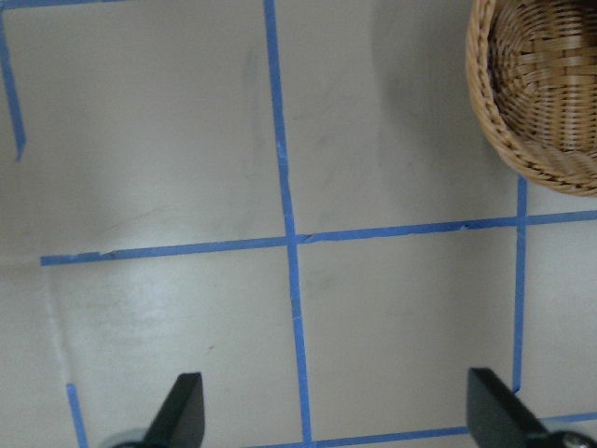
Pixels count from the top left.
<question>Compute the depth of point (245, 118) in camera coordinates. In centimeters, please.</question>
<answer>41.0 centimeters</answer>
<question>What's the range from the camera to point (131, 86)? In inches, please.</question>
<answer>15.7 inches</answer>
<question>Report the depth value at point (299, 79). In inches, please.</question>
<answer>16.0 inches</answer>
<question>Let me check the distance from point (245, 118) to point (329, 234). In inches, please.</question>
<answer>5.5 inches</answer>
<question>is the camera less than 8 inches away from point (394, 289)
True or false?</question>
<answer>false</answer>
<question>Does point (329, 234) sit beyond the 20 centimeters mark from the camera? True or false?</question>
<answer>true</answer>
